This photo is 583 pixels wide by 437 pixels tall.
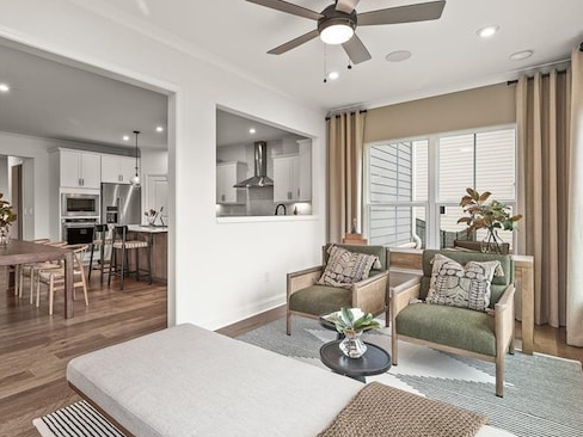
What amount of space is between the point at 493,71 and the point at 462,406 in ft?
11.8

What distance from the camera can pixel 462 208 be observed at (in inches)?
183

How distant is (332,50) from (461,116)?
6.92ft

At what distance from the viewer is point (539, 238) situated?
408 centimetres

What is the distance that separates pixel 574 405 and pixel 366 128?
3964 mm

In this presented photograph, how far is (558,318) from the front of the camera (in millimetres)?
4002

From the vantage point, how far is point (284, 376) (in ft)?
5.20

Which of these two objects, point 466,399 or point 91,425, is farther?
point 466,399

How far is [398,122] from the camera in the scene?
5.16 meters

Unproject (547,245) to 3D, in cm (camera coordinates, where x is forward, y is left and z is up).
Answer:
(406, -269, -29)

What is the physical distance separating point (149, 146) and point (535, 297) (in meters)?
7.68

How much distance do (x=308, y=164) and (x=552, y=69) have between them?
356 centimetres

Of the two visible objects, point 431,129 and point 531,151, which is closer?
point 531,151

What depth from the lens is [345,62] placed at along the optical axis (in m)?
3.86

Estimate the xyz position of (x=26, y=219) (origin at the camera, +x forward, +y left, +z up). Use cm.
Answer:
(711, 569, -1)

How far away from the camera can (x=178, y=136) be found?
3239 millimetres

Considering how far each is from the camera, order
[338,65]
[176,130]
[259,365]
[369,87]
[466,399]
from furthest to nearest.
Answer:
[369,87] → [338,65] → [176,130] → [466,399] → [259,365]

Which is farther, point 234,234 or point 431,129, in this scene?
point 431,129

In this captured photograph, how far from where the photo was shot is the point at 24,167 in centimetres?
711

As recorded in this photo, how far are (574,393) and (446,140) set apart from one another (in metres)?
3.19

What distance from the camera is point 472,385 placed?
260cm

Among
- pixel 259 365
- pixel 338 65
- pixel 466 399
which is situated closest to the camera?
pixel 259 365

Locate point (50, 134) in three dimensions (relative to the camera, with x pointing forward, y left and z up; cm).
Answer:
(663, 478, 167)
